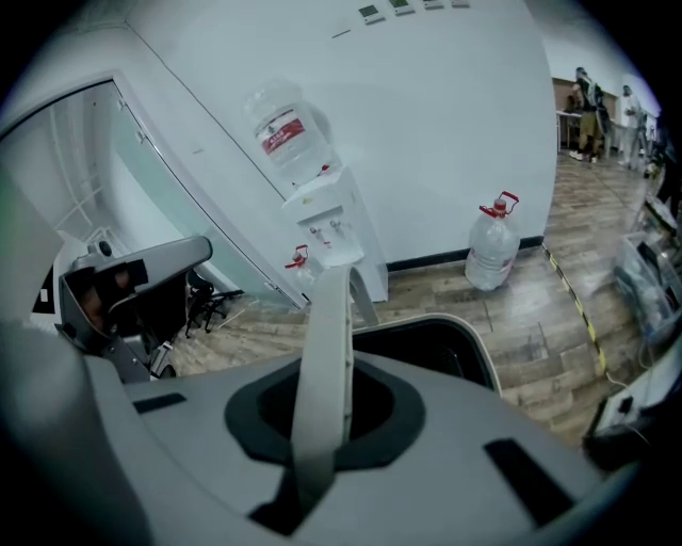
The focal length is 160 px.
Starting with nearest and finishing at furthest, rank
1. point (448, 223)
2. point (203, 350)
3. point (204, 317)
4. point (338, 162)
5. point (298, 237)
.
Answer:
point (338, 162) < point (448, 223) < point (298, 237) < point (203, 350) < point (204, 317)

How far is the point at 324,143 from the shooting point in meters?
0.552

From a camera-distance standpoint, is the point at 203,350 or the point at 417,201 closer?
the point at 417,201

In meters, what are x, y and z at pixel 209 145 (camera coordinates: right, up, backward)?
(-0.779, 0.772, -0.670)

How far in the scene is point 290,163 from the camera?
571 millimetres

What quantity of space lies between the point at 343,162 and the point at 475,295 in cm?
103.7

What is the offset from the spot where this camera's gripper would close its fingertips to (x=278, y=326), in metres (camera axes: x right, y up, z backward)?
(-0.520, -0.436, -1.255)

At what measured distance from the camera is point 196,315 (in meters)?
2.171

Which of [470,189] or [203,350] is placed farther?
[203,350]

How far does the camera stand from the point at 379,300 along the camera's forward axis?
1057 mm

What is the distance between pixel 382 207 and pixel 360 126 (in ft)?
1.387

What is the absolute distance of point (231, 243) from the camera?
3.019 feet

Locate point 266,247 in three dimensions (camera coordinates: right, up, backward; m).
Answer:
(-0.501, 0.174, -1.088)

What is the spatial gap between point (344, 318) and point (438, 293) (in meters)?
1.033

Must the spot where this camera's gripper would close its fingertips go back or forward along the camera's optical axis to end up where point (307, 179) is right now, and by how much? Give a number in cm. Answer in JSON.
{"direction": "forward", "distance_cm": 52.9}

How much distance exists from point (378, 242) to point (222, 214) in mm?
1000

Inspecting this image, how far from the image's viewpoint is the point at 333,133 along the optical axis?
60.7cm

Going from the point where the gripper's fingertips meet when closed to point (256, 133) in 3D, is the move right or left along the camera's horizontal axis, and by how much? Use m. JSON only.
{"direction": "left", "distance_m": 0.309}

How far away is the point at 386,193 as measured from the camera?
0.779 m

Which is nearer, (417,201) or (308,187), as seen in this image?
(308,187)

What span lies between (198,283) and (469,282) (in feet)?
9.785

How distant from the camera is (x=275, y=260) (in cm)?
115.0

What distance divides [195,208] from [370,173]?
1016 mm

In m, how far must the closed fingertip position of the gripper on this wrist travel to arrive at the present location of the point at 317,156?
0.694

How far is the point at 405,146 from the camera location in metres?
0.585

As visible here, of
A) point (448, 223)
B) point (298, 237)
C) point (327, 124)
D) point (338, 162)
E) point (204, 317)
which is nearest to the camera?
point (327, 124)

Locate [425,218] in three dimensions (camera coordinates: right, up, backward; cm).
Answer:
(50.1, 30.9, -82.5)
